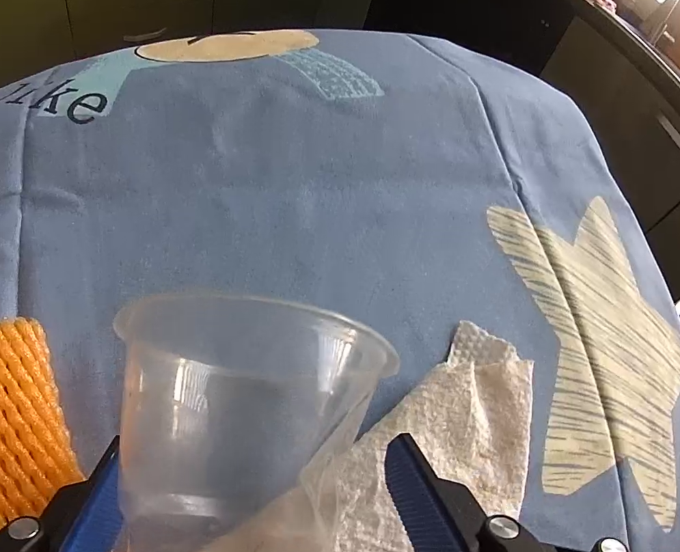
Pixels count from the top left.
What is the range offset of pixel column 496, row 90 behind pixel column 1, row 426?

About 18.5 centimeters.

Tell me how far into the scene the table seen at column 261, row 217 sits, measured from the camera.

About 17.3 centimeters.

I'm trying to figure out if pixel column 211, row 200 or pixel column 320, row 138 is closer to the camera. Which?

Pixel column 211, row 200.

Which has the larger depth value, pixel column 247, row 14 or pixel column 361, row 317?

Pixel column 247, row 14.

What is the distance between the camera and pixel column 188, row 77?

About 18.7 centimeters.

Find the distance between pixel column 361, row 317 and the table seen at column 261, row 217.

About 5.8 centimeters.

